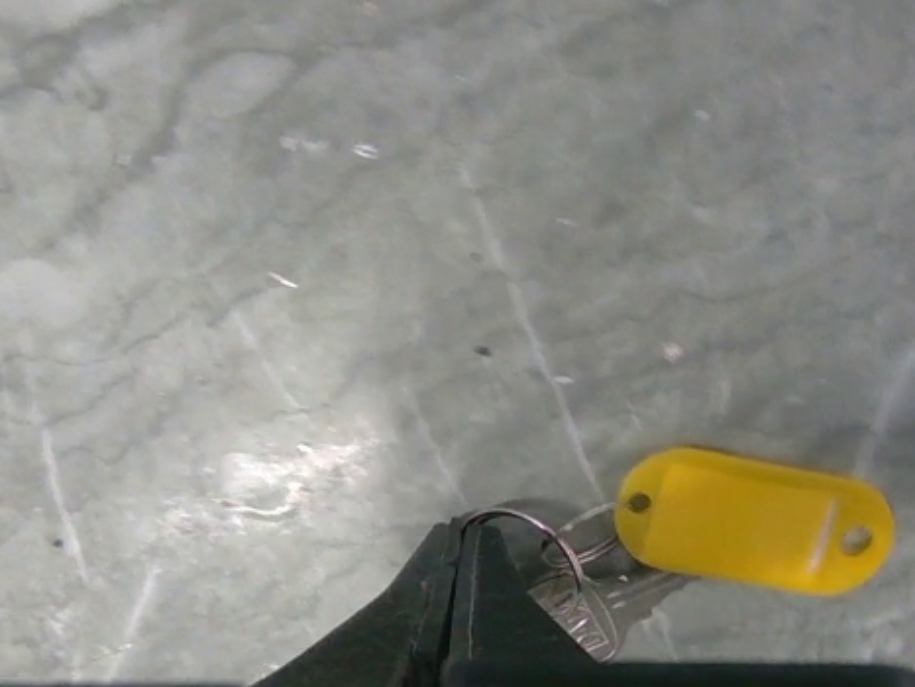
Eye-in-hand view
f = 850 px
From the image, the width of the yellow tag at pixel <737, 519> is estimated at 2 centimetres.
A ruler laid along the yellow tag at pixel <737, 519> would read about 5 centimetres.
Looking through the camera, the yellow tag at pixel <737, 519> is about 14 centimetres away.
